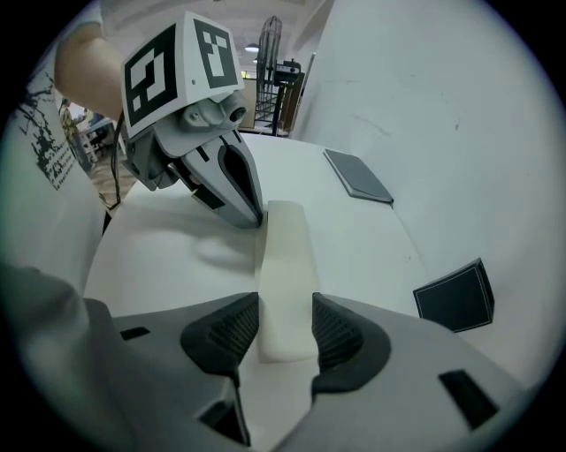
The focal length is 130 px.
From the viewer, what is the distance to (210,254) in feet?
0.517

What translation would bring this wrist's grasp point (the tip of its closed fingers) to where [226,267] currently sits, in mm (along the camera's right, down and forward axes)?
(-64, -1, 47)

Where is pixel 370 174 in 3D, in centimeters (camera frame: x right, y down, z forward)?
(27.7, -16.3, 37.0)

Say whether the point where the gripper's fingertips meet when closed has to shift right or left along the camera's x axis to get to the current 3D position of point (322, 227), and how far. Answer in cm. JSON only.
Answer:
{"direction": "right", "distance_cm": 7.2}

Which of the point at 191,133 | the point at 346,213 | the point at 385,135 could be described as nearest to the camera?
the point at 191,133

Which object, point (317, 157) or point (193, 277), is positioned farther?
point (317, 157)

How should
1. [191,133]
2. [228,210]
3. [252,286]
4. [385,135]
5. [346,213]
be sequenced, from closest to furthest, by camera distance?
[191,133]
[228,210]
[252,286]
[346,213]
[385,135]

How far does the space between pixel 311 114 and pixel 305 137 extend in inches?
8.18

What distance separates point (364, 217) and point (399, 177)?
0.625 ft

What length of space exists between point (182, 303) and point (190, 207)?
5.63 inches

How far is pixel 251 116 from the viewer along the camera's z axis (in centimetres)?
225.9

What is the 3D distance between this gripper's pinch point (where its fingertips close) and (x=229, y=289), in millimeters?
68

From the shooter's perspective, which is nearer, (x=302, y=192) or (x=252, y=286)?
(x=252, y=286)

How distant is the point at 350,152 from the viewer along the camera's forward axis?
19.50 inches

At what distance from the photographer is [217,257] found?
0.518ft

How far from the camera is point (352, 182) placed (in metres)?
0.308

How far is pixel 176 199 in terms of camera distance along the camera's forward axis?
0.195 m

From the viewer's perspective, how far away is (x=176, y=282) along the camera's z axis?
0.127 metres

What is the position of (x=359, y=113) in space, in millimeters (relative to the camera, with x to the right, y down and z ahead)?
(313, -466, 416)

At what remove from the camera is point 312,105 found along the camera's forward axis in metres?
0.907

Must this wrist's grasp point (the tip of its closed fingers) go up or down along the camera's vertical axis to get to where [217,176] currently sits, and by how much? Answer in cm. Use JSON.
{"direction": "up", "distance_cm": 9.7}

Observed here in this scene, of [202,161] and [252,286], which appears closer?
[202,161]

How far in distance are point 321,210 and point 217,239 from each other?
183 millimetres

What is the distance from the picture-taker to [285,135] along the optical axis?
2321mm

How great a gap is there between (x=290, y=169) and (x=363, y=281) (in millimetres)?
275

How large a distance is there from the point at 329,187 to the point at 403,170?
22.8 cm

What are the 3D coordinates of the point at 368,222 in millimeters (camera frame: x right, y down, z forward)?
(177, -5, 255)
